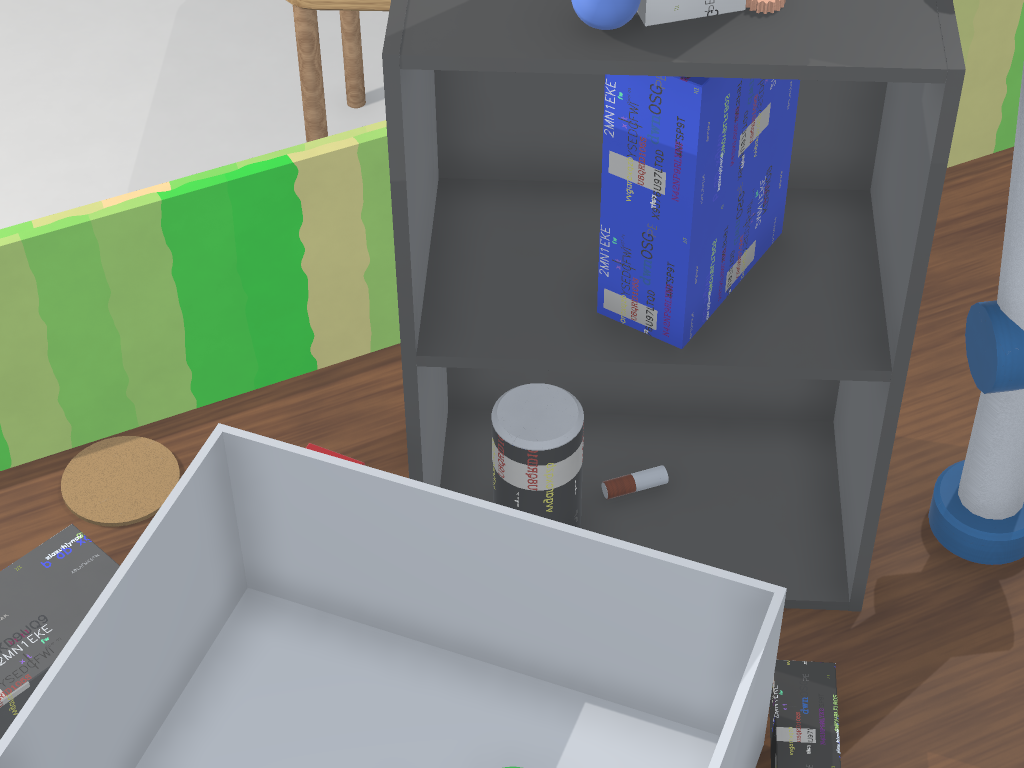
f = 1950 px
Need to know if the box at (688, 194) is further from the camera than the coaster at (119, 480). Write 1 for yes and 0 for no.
0

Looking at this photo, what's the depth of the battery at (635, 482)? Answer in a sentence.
It's about 1.49 m away.

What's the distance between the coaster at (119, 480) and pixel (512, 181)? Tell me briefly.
About 0.40 m apart.

